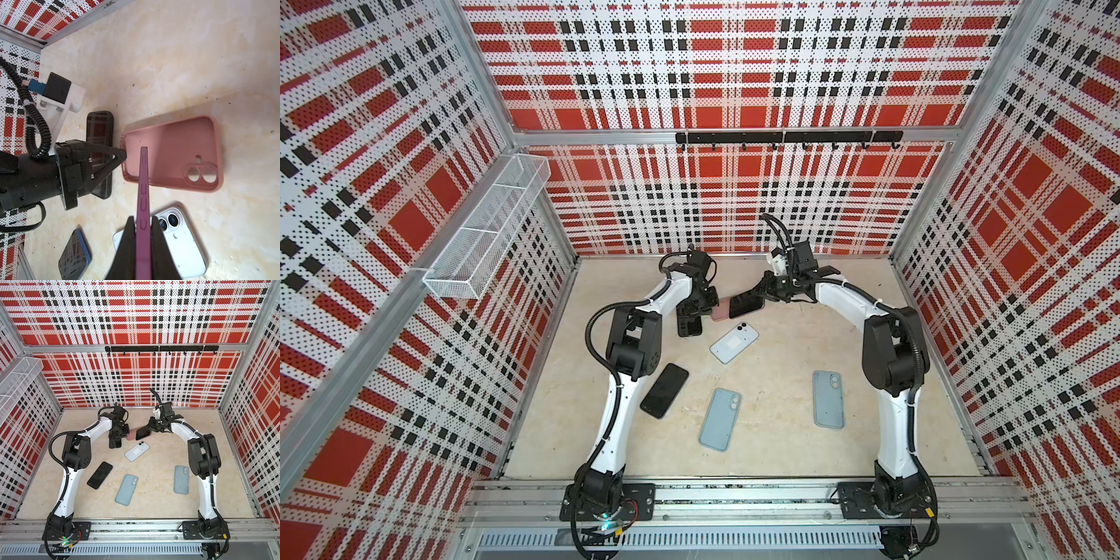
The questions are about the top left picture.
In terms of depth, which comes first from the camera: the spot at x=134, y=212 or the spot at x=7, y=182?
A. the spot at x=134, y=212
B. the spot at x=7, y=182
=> B
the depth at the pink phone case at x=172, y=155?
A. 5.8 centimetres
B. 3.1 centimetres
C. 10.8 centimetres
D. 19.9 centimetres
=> D
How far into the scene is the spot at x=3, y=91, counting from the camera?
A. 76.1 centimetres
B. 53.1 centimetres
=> B
